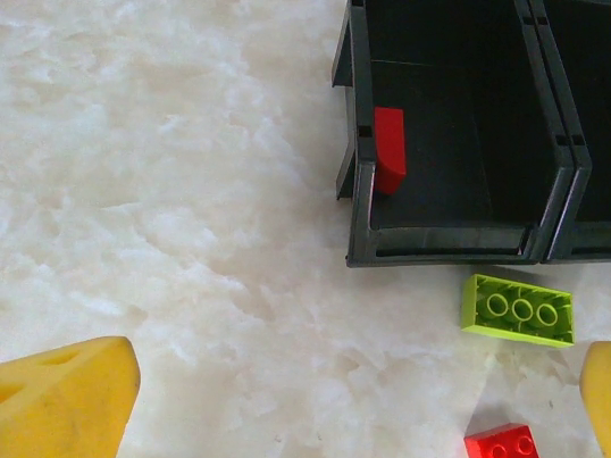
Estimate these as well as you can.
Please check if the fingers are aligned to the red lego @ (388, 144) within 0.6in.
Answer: No.
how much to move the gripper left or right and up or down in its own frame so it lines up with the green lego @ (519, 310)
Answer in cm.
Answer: Right: 9.9cm, then down: 11.0cm.
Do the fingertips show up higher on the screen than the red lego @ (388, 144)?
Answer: No.
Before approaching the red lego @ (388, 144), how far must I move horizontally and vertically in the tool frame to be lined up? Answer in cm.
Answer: Right: 1.8cm, then down: 2.1cm.
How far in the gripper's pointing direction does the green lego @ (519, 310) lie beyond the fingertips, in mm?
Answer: 148mm.
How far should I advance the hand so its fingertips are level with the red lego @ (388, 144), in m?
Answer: 0.198m.
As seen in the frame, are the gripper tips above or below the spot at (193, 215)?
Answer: Below.
